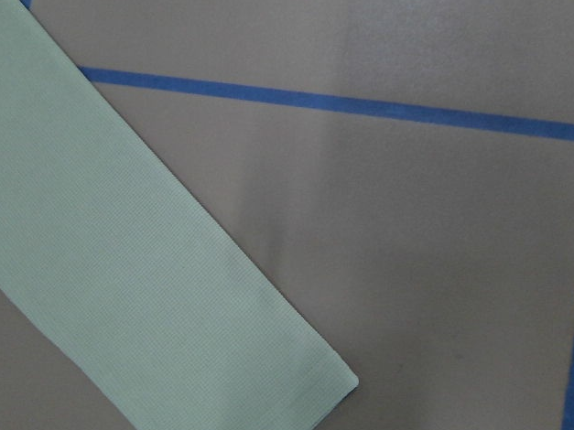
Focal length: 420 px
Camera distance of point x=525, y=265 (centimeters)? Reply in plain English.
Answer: About 24.2 centimeters from the camera.
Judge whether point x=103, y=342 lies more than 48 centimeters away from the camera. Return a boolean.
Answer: False
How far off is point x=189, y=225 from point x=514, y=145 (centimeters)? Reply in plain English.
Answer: Estimated: 20.5 centimeters.
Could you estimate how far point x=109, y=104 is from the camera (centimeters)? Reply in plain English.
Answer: I'd estimate 29.2 centimeters.
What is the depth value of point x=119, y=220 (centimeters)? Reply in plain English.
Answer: Its depth is about 28.4 centimeters.
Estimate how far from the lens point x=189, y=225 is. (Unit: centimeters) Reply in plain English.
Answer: Around 27.5 centimeters.
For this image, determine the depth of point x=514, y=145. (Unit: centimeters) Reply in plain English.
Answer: Its depth is about 24.8 centimeters.
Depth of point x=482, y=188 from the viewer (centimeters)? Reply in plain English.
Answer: Around 25.0 centimeters.
